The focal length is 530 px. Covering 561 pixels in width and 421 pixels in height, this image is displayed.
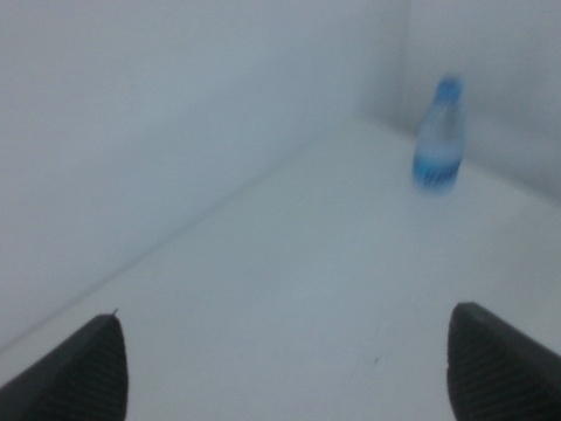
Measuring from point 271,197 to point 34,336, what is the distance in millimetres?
365

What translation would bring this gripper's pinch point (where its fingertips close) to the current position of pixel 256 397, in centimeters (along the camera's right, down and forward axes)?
(-2.8, 16.8, 44.2)

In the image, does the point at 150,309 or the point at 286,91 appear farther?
the point at 286,91

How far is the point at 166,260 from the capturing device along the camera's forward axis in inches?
28.22

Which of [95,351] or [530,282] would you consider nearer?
[95,351]

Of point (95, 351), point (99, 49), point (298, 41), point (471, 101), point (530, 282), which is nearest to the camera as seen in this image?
point (95, 351)

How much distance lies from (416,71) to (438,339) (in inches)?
22.60

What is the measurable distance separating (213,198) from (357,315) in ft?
0.91

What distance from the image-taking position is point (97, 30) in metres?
0.52

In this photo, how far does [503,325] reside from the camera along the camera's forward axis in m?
0.10

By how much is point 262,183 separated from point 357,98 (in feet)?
0.77

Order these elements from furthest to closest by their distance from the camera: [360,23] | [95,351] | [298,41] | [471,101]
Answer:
[471,101], [360,23], [298,41], [95,351]

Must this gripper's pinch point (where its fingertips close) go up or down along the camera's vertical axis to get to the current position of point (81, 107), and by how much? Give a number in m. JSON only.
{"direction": "up", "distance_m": 0.137}

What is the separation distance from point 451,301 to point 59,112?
0.48m

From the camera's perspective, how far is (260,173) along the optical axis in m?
0.82

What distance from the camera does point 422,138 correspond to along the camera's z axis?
0.74 metres

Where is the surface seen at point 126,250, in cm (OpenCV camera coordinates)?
(-20.4, 5.4, 70.2)

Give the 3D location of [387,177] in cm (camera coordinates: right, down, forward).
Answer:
(16.0, -5.0, 79.4)

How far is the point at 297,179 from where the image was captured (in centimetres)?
81.1

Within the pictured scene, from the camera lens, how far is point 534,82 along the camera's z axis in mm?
823

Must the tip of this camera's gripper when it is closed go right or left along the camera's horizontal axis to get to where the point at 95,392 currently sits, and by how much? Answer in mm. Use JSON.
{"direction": "left", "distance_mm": 37}

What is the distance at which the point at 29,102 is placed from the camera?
1.681 feet

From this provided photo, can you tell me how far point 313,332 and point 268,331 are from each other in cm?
5.3

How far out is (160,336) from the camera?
0.63 metres

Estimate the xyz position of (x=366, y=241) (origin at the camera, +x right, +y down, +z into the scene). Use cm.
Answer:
(11.5, 4.1, 70.7)

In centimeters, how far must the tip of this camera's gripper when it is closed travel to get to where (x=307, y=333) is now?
50.5

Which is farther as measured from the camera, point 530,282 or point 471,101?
point 471,101
